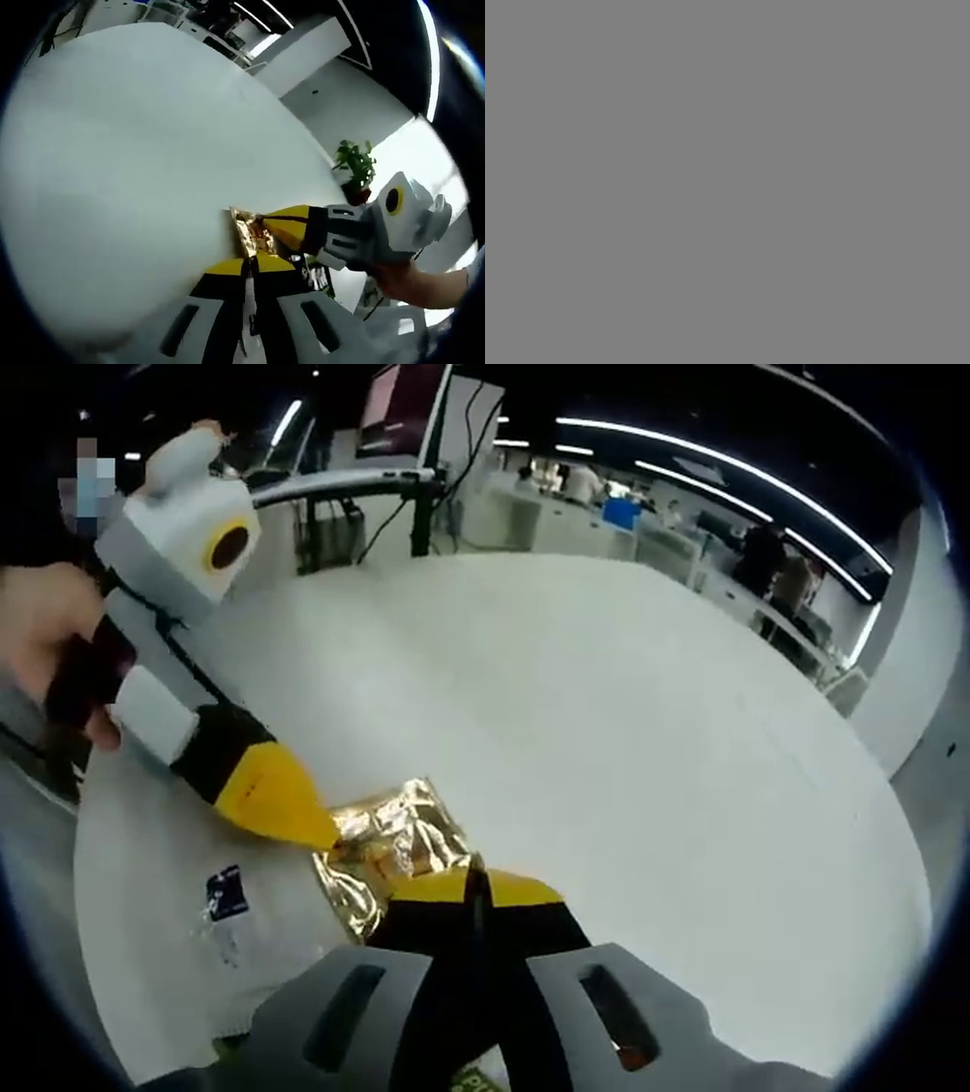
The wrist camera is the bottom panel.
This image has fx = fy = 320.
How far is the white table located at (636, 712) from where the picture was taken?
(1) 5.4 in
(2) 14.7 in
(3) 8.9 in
(3)

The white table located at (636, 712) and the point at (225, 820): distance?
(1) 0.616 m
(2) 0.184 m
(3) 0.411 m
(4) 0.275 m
(4)

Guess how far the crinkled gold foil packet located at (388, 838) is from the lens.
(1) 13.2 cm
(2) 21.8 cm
(1)

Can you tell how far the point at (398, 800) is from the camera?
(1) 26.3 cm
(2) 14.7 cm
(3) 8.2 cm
(2)

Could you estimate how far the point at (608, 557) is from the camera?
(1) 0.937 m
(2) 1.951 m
(2)

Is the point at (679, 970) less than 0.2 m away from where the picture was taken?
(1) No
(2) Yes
(2)

